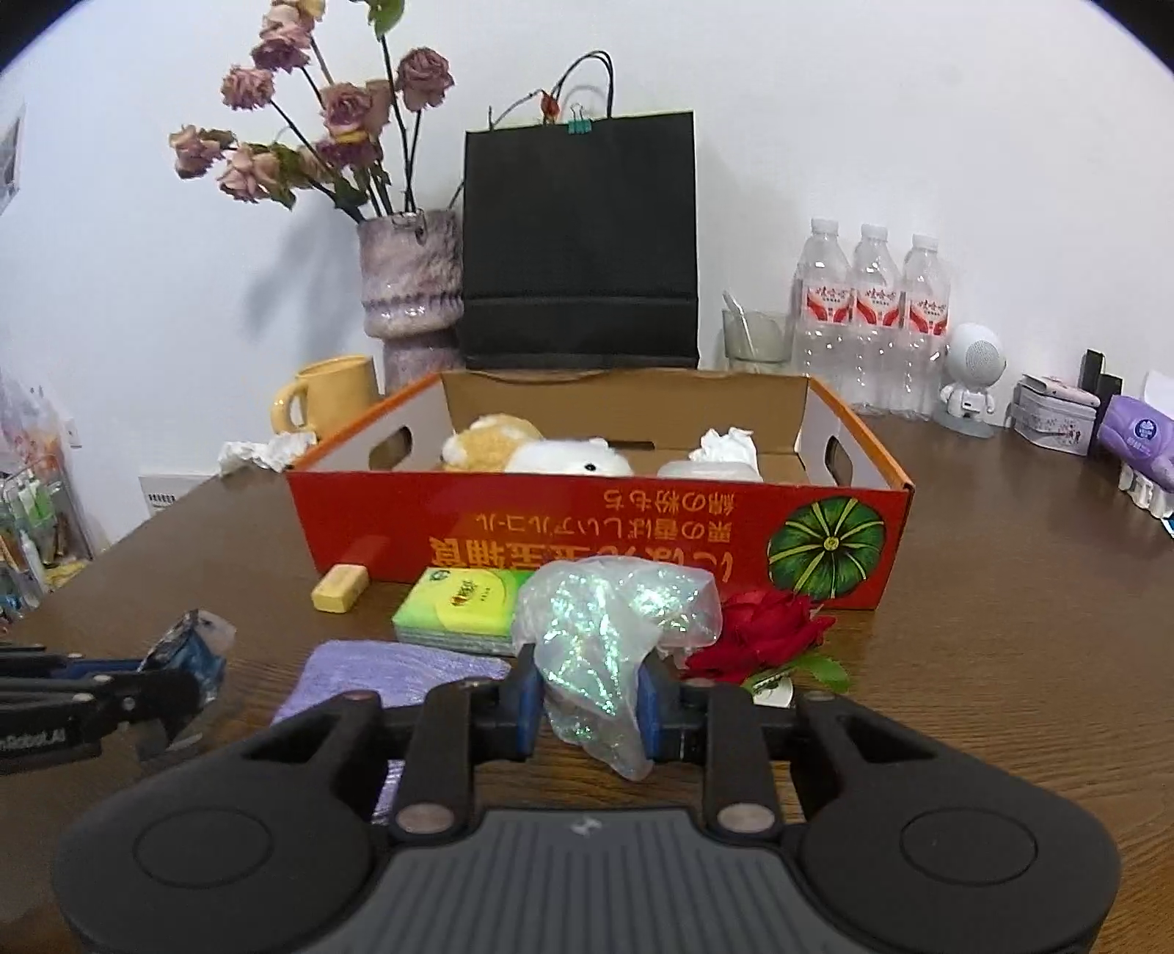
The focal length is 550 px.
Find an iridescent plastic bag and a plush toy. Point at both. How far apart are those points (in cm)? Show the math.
Iridescent plastic bag: at (593, 617), depth ≈ 13.2 cm
Plush toy: at (588, 459), depth ≈ 32.8 cm
Offset across the image ≈ 6.4 cm
Depth offset = 32.8 − 13.2 = 19.6 cm
Total distance = √(offset across the image² + depth offset²) = √(6.4² + 19.6²) = 20.6 cm
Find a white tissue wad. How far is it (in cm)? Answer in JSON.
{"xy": [275, 455], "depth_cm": 48.1}
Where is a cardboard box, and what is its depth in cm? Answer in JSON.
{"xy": [376, 501], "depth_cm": 26.9}
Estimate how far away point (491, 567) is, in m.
0.279
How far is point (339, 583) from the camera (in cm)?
27.9
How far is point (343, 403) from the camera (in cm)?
54.2
